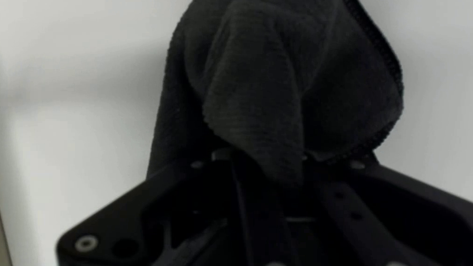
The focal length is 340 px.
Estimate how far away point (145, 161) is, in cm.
17.6
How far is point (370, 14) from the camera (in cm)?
17.2
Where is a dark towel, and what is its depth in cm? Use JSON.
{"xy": [282, 76], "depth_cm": 11.4}
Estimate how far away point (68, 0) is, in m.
0.166
